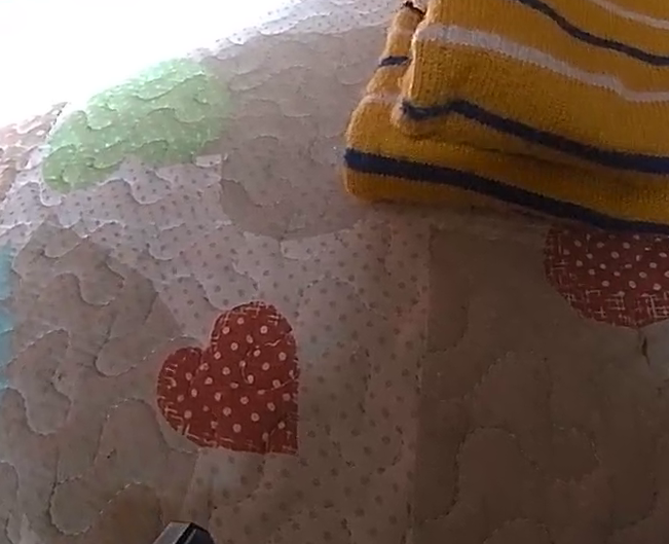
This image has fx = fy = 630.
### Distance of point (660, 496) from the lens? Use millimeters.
Approximately 125 millimetres.

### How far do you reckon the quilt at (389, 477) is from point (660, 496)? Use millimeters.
Approximately 64 millimetres.

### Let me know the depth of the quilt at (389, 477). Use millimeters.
Approximately 142 millimetres.

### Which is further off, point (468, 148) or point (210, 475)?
Point (468, 148).

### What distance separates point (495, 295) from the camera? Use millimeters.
Approximately 171 millimetres.

